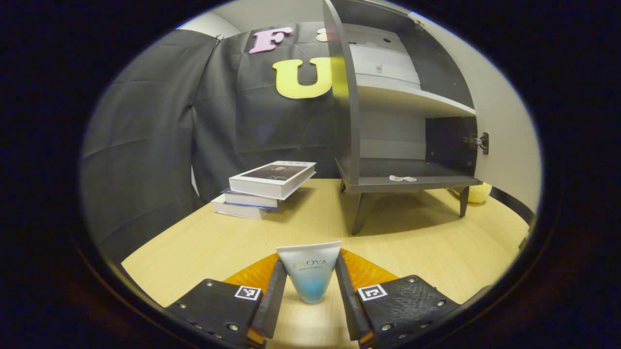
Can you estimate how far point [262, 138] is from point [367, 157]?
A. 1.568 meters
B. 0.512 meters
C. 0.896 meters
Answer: B. 0.512 meters
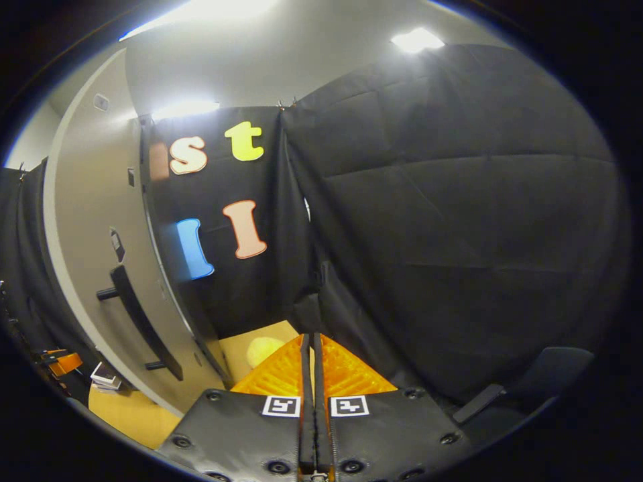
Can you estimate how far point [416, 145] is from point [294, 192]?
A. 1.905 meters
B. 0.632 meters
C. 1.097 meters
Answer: B. 0.632 meters
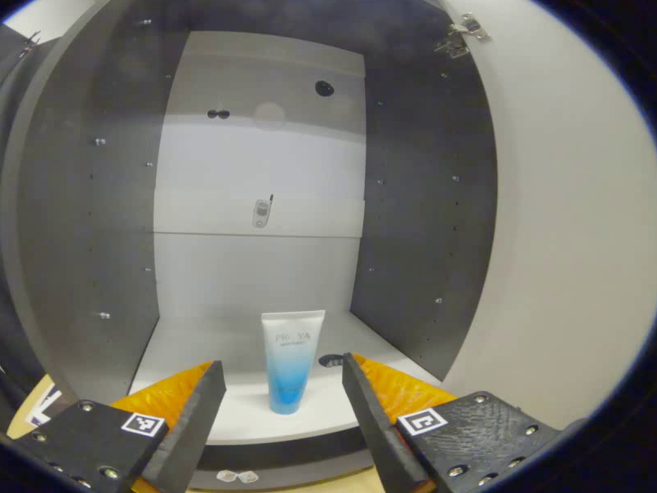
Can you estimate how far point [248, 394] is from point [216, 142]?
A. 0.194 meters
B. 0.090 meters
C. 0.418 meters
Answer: C. 0.418 meters
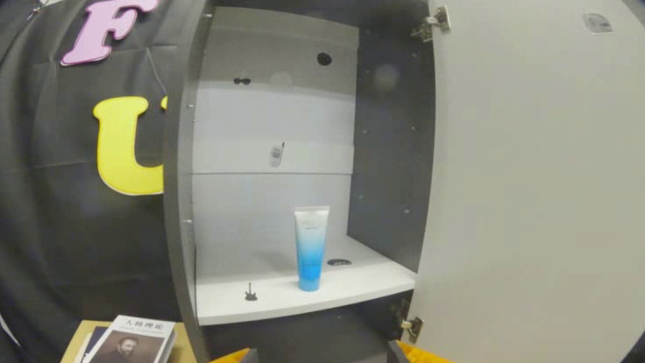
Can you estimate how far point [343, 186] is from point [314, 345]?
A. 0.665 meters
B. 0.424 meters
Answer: B. 0.424 meters
